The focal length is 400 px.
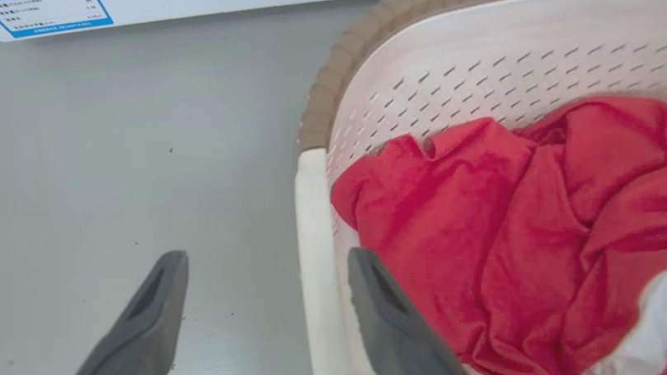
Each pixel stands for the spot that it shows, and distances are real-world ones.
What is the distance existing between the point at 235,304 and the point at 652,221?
0.748ft

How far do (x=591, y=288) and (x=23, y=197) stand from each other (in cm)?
34.0

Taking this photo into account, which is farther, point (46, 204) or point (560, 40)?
point (46, 204)

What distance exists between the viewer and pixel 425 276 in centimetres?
24.9

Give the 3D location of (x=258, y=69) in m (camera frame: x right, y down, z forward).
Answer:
(-0.052, -0.081, 0.273)

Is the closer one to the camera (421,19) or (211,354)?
(421,19)

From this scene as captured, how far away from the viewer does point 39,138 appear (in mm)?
245

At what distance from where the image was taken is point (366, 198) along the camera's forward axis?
257 millimetres

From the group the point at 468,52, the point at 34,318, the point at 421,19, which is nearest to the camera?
the point at 421,19

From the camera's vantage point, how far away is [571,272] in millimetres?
232

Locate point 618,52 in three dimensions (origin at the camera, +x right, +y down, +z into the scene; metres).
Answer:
(0.133, -0.064, 0.209)

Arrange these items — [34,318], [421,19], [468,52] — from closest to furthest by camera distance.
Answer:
[421,19], [468,52], [34,318]

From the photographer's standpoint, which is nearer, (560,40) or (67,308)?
(560,40)

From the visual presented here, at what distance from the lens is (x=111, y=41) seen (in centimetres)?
26.0

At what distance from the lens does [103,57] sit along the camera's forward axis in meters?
0.258

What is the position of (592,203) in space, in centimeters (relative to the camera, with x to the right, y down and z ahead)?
(13.5, 0.9, 23.1)

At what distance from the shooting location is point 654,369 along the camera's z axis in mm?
200

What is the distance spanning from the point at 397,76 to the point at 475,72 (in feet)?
0.139

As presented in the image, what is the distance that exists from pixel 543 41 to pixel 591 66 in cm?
4.8

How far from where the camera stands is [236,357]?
24.8cm

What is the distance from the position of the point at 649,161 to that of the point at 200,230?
254 millimetres

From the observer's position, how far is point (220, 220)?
0.258 metres

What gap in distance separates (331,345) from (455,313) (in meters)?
0.159
